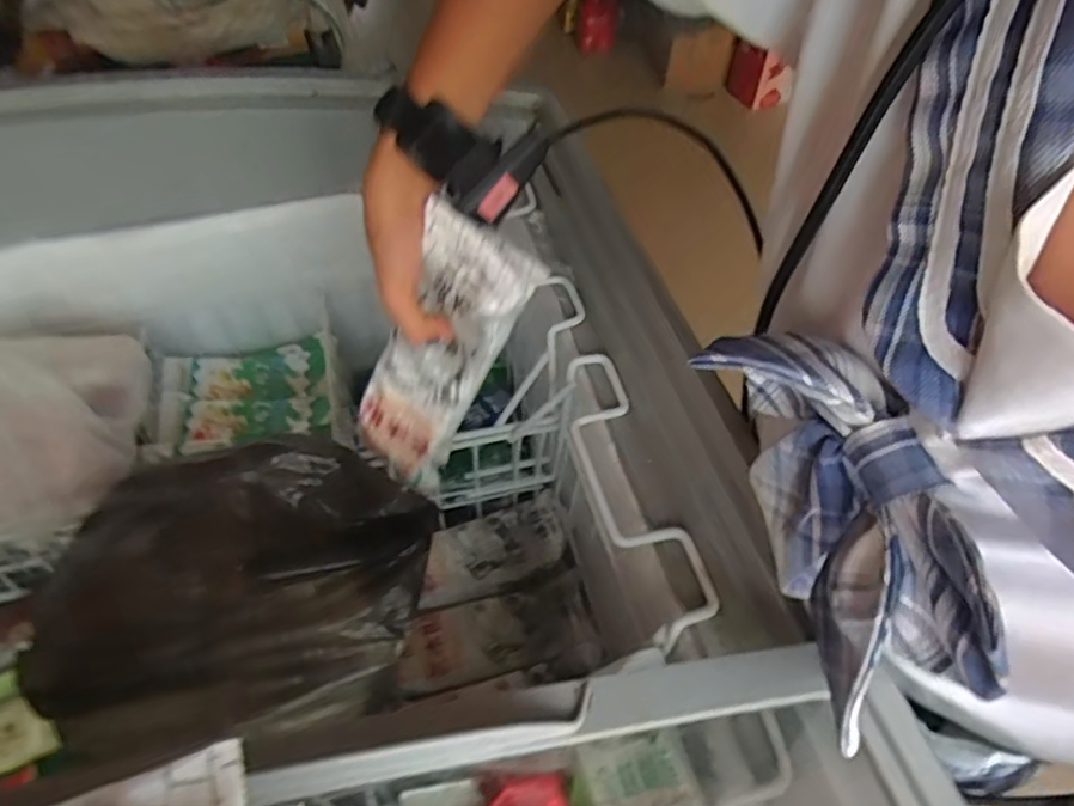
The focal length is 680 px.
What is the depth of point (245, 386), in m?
0.615
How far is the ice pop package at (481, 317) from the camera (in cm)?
42.4
